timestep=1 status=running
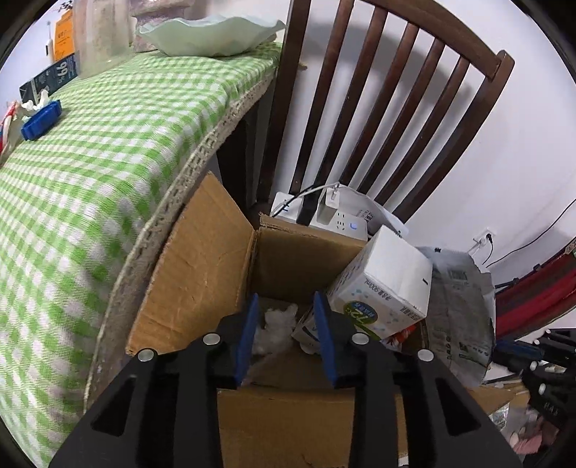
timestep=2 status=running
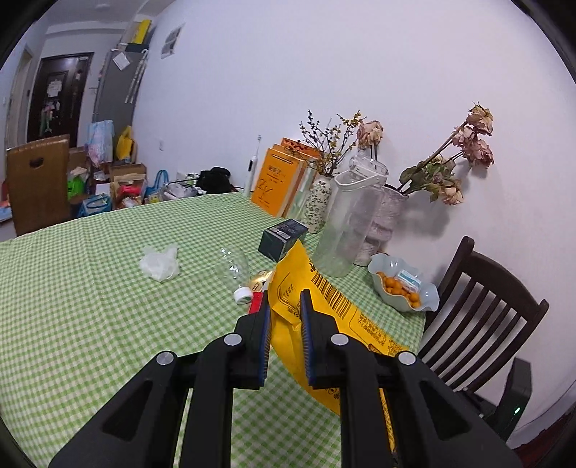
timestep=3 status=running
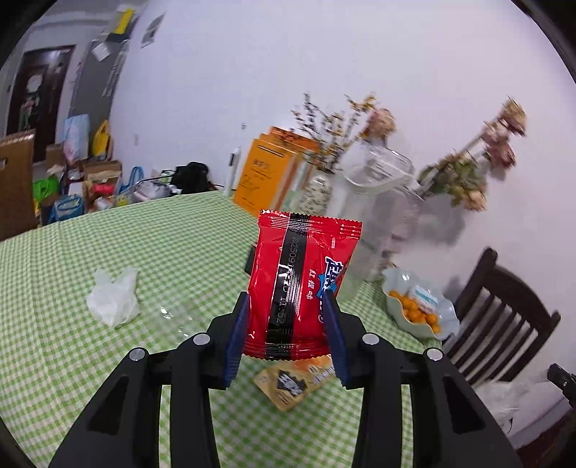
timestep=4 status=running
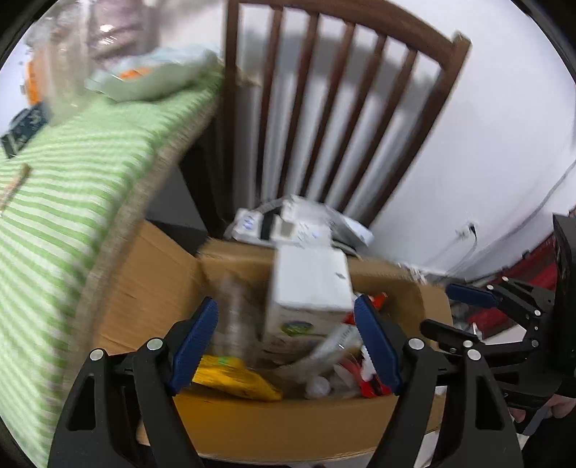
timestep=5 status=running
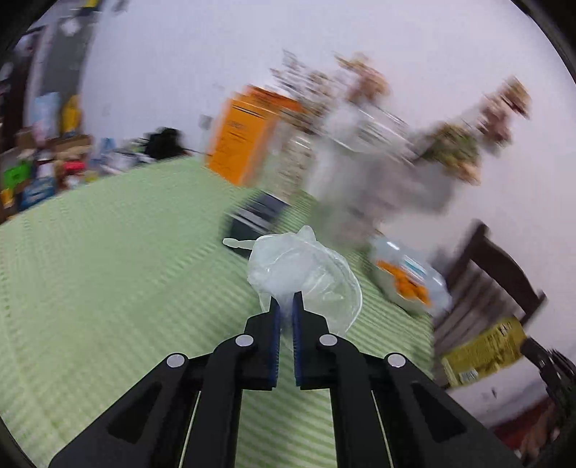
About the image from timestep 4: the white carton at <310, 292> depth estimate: 19.1 centimetres
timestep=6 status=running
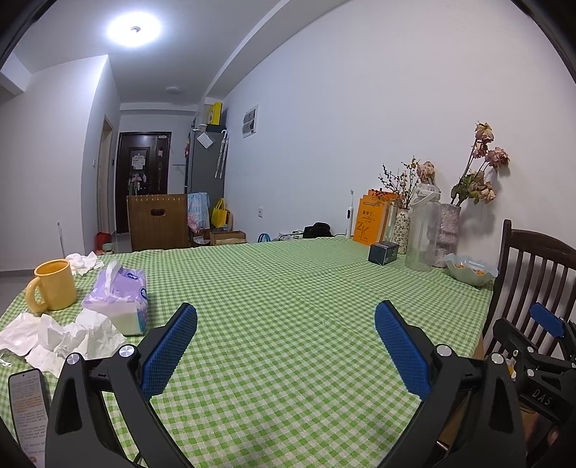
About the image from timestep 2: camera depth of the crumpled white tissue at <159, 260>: 35.8 centimetres
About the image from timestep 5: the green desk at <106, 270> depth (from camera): 22.7 centimetres
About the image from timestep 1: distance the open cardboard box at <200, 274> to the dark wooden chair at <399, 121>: 38.7 centimetres
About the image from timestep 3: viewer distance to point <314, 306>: 11.4 centimetres
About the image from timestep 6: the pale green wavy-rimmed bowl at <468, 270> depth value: 48.6 centimetres
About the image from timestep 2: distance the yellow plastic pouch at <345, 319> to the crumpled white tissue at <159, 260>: 35.8 centimetres
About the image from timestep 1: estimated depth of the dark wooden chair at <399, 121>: 32.2 centimetres
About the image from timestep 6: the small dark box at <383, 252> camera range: 68.0 centimetres
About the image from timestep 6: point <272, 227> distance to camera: 197.4 centimetres
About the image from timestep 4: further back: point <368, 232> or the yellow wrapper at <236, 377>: point <368, 232>
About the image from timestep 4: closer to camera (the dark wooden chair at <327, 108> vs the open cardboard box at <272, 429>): the open cardboard box
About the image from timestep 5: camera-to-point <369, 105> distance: 46.7 centimetres
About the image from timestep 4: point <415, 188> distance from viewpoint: 59.8 centimetres
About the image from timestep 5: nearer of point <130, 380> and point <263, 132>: point <130, 380>
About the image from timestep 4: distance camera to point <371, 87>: 28.7 centimetres
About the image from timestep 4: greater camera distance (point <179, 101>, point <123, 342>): point <179, 101>
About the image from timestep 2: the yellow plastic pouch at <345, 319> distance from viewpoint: 12.3 centimetres
